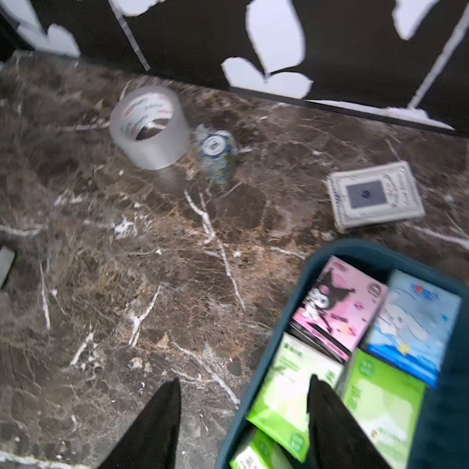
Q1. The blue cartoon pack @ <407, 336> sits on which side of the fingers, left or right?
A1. right

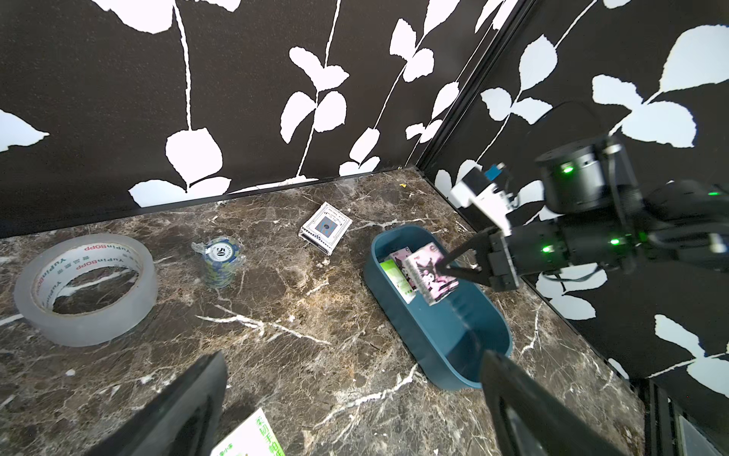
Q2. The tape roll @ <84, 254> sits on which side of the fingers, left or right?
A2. left

